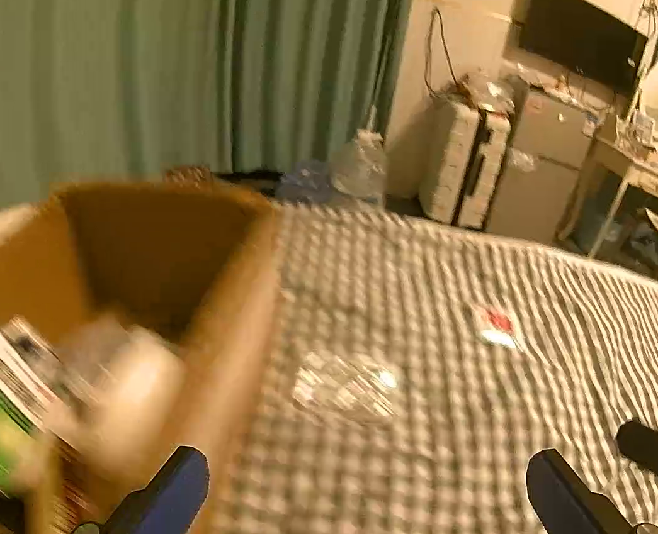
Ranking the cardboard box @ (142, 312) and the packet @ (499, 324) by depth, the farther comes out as the packet.
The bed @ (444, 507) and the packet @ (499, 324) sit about 223 millimeters from each other.
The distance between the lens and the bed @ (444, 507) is 236 millimeters.
